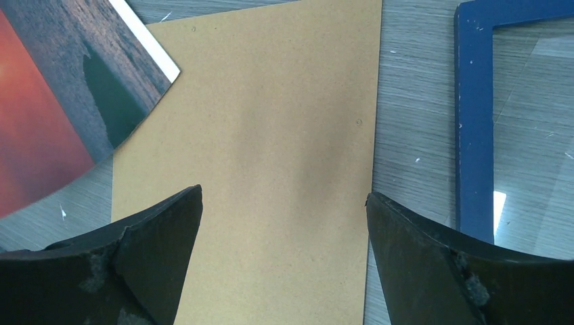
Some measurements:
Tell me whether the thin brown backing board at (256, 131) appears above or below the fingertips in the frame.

above

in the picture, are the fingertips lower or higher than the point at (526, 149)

lower

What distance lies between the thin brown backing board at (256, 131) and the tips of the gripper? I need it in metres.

about 0.145 m

